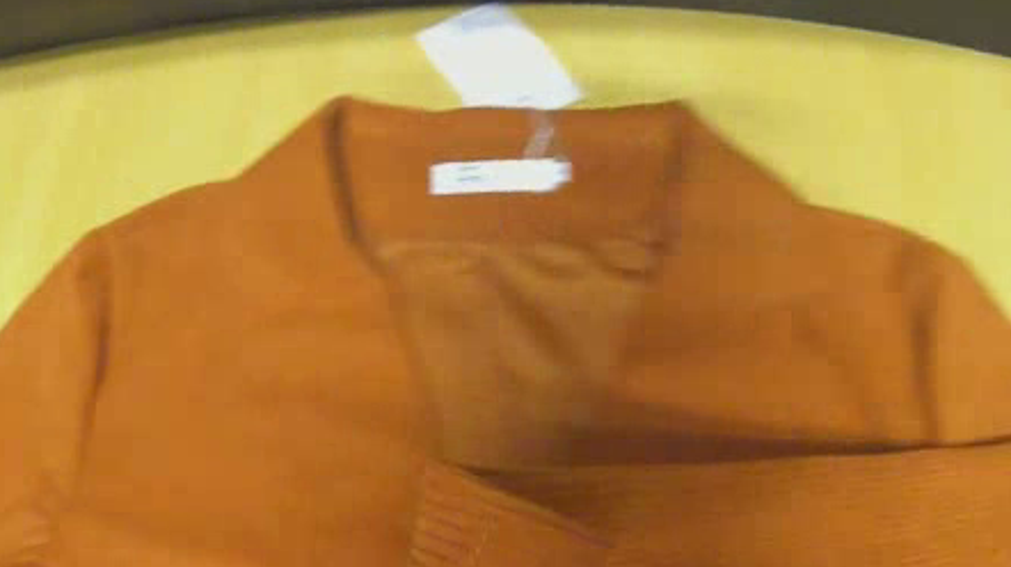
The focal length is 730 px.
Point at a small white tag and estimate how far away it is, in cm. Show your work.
Pixel: (481, 172)
Edge pixels: (430, 178), (570, 174)
Size in the image = √((570 - 430)² + (178 - 174)²) = 140 px
Actual size ≈ 6.2 cm
Distance = focal length × actual size / size in the image = 730 × 6.2 / 140 = 32.3 cm
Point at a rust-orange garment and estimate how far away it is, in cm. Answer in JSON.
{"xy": [614, 453], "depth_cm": 26.6}
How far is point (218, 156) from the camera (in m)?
0.35
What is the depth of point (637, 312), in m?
0.29
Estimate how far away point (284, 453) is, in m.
0.29
